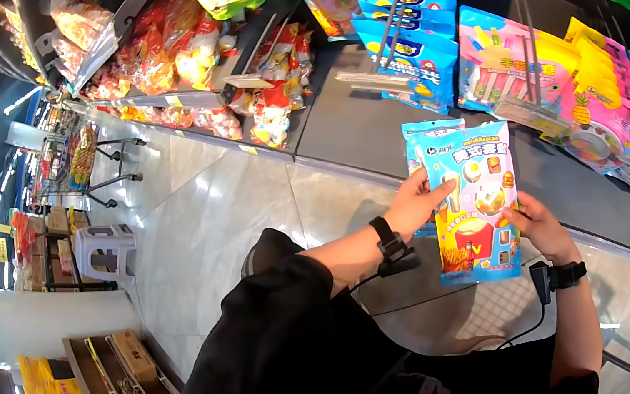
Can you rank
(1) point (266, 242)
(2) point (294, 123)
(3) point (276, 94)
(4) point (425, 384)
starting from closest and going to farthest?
(4) point (425, 384) → (1) point (266, 242) → (3) point (276, 94) → (2) point (294, 123)

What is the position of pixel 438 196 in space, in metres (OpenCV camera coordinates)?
(0.185, -0.001, 0.352)

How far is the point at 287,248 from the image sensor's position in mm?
436

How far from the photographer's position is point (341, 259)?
0.344 meters

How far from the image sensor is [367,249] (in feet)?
1.154

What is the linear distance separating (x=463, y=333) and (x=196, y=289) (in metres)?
1.230

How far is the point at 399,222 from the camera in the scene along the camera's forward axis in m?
0.357

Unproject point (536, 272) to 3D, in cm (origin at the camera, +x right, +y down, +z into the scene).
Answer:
(33.5, 11.8, 26.6)

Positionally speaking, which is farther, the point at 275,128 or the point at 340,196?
the point at 340,196

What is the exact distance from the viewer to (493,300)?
566 mm

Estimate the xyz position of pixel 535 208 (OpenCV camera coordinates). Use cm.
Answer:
(33.9, 1.8, 28.4)

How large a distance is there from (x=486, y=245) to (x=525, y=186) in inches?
10.17

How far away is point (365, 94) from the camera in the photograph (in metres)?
0.638

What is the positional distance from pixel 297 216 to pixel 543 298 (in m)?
0.785

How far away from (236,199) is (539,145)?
110.1cm

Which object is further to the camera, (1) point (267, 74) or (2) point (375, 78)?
(1) point (267, 74)

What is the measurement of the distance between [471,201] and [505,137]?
0.404ft

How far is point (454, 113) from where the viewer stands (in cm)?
52.6

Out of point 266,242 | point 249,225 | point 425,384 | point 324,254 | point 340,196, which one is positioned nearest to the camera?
point 425,384

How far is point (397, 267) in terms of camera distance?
379 millimetres

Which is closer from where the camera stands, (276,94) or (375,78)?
(375,78)

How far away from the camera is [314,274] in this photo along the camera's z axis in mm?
324

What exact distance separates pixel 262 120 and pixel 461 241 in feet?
1.954
